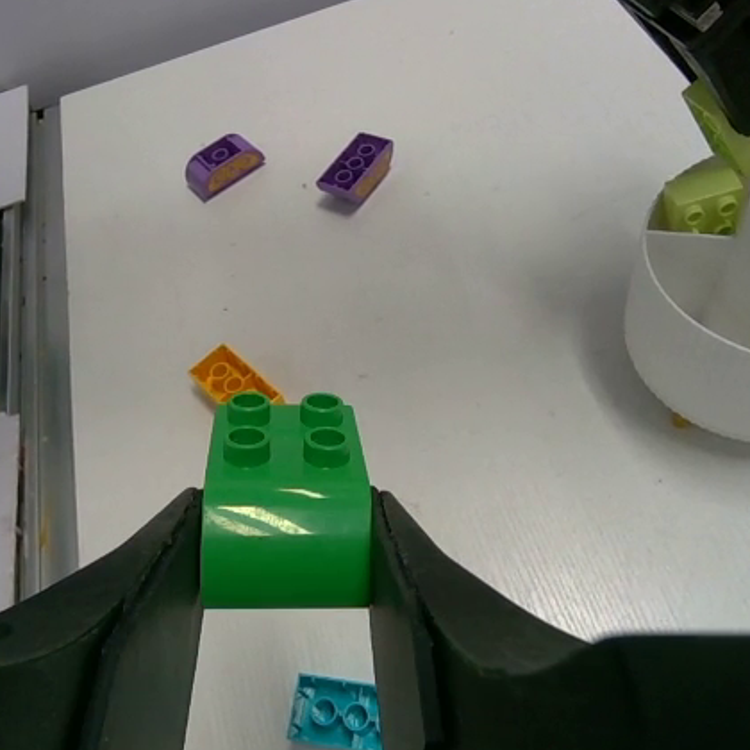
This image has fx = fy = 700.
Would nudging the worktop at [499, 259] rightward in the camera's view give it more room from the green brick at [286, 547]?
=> yes
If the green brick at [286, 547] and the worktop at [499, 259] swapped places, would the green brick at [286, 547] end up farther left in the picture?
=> no
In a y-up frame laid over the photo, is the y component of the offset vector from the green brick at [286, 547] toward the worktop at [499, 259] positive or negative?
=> positive
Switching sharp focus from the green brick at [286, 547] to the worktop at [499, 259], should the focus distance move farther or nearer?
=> farther
